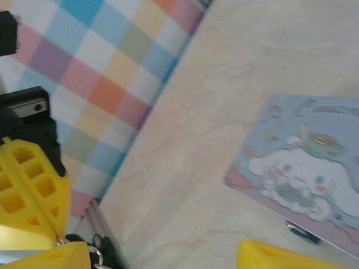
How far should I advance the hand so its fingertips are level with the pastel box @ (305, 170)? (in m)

0.149 m

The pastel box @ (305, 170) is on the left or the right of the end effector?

Right

